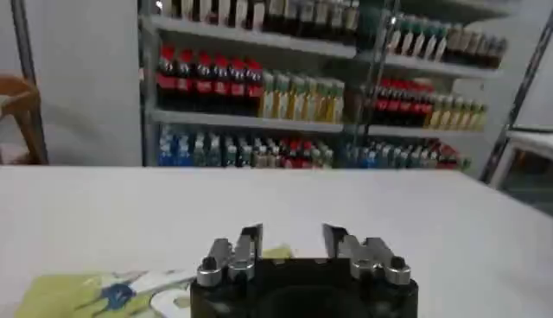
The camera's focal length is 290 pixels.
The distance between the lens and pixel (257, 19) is 3.9ft.
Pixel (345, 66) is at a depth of 4.8ft.
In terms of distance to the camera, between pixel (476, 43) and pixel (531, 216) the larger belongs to pixel (476, 43).
